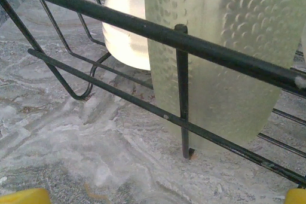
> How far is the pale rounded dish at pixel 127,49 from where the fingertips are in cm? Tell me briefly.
13.4 cm away.
